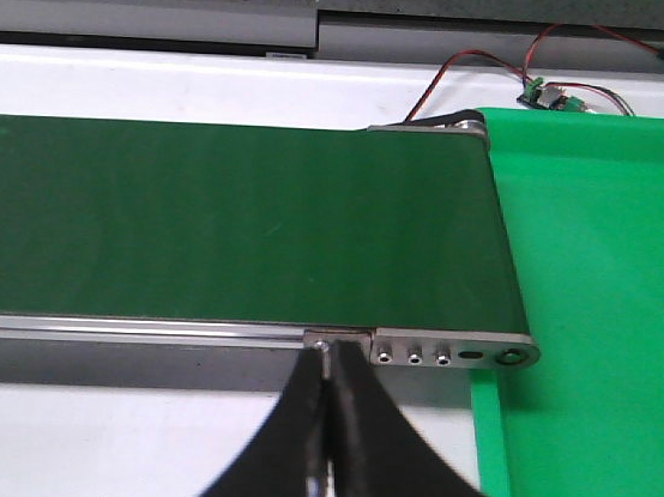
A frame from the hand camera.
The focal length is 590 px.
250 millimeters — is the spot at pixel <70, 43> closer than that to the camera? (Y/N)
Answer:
N
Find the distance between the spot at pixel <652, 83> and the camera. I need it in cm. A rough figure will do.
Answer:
54 centimeters
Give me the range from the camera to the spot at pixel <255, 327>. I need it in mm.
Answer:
288 millimeters
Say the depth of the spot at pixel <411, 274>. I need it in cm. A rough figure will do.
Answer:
31 centimeters
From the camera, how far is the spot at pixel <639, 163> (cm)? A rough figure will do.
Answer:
46 centimeters
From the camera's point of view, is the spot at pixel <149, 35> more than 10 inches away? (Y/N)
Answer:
Y
